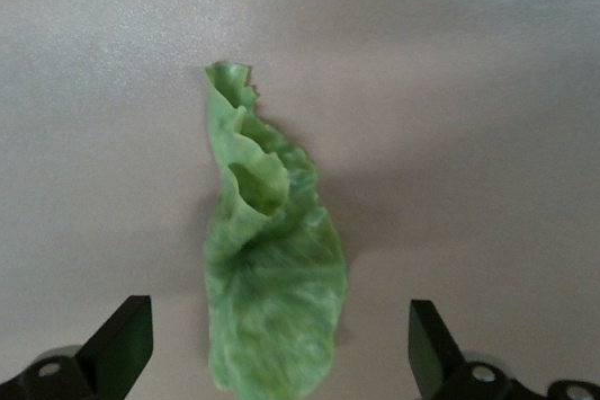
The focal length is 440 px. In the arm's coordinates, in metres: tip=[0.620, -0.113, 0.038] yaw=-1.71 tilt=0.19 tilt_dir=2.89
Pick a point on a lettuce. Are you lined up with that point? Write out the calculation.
Lettuce: pixel (266, 275)
Spot straight below the gripper: (287, 272)
Offset right in the picture ≈ -0.010 m
Offset up in the picture ≈ -0.002 m
Picture right, in the arm's axes = (cos(yaw), sin(yaw)) = (cos(-1.71), sin(-1.71)) = (-0.139, -0.990)
Picture up, in the arm's axes = (-sin(yaw), cos(yaw)) = (0.990, -0.139)
Move = offset right × picture right + offset up × picture up = -0.010 × (-0.139, -0.990) + (-0.002) × (0.990, -0.139) = (-0.001, 0.010) m
Target = tip + move = (0.620, -0.113) + (-0.001, 0.010) = (0.619, -0.103) m
Length of the move = √((-0.001)² + 0.010²) = 0.010 m
Lined up (within 0.02 m)? 0.010 < 0.02, so yes
